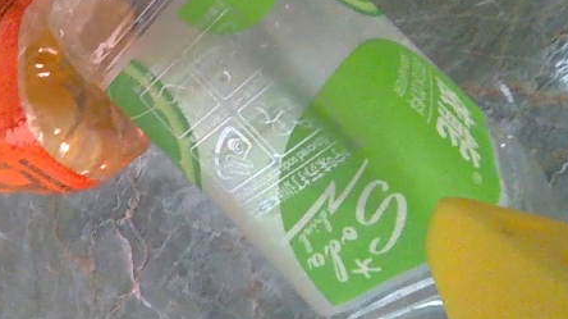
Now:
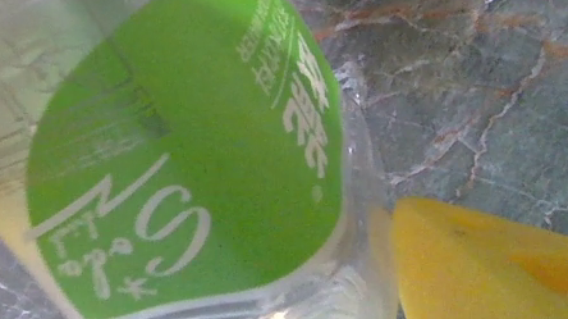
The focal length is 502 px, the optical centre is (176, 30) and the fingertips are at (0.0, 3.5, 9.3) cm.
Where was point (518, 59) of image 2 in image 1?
out of view
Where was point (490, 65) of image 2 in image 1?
[546, 132]
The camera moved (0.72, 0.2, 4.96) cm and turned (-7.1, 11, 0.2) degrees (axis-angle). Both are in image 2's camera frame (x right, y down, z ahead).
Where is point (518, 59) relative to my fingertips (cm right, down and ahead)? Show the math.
Match in image 1: out of view, so can't triangulate
Estimated depth ≈ 10.1 cm
Right of the camera = (x - centre x) * depth / focal length = (518 - 176) * 10.1 / 502 = 6.9 cm
Down from the camera = (y - centre y) * depth / focal length = (59 - 30) * 10.1 / 502 = 0.6 cm
Offset = (right, down, depth) - fingertips = (6.9, 0.6, 10.1) - (0.0, 3.5, 9.3) = (6.9, -2.9, 0.8) cm
Between the fingers? no
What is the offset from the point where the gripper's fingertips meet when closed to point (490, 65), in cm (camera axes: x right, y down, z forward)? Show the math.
Match in image 1: (546, 132)
Lens distortion: small
Without the rotation = (546, 132) rotated by (7.1, -11, -0.2) degrees = (410, 60)
Disparity in x = 410 - 490 = -80 px
Pixels from centre = 410 - 176 = 234 px
Depth = (focal length * move right - pixels from centre * move ahead) / disparity = (502 * 0.72 - 234 * 4.96) / (-80) = (361.44 - 1160.64) / (-80) = -799.2 / (-80) = 10.0 cm
Right of the camera = (x - centre x) * depth / focal length = (490 - 176) * 10.0 / 502 = 6.3 cm
Down from the camera = (y - centre y) * depth / focal length = (65 - 30) * 10.0 / 502 = 0.7 cm
Offset = (right, down, depth) - fingertips = (6.3, 0.7, 10.0) - (0.0, 3.5, 9.3) = (6.3, -2.8, 0.7) cm
Between the fingers? no
